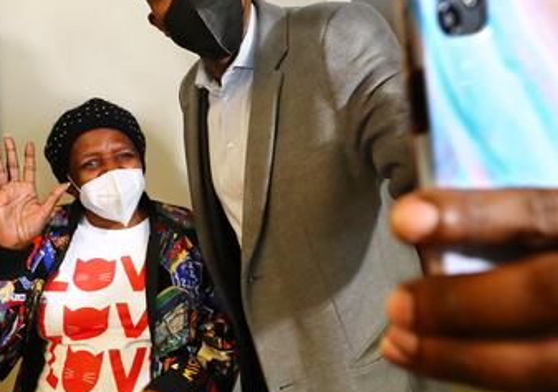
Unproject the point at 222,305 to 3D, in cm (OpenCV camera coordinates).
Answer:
(-12, 24, 114)

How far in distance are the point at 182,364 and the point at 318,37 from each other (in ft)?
2.58

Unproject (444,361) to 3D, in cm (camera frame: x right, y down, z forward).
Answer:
(9, 9, 29)

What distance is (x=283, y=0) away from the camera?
1579 mm

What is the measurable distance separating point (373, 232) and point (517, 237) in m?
0.51

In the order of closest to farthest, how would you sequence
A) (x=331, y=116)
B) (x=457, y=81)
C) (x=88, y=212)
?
(x=457, y=81) < (x=331, y=116) < (x=88, y=212)

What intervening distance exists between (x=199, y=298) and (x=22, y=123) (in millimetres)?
828

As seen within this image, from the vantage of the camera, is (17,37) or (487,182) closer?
(487,182)

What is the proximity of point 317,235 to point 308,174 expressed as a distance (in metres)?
0.09

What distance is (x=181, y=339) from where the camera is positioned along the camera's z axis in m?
1.18

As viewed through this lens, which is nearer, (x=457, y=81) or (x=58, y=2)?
(x=457, y=81)

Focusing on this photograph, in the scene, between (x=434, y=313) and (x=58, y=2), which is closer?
(x=434, y=313)

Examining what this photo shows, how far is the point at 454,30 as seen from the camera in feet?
1.04

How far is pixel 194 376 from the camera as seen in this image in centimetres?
115

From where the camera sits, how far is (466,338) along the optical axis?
0.96 feet

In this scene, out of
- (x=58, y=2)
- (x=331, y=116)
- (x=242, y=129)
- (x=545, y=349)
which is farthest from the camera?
(x=58, y=2)

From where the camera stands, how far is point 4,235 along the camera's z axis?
3.72 feet

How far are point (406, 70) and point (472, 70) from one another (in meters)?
0.04

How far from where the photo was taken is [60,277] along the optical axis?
120 centimetres

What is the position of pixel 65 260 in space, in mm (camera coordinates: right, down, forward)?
(-494, 149, 1219)

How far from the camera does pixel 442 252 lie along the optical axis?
31 cm

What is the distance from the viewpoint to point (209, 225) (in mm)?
1063

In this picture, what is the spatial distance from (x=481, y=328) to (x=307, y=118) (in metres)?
0.49
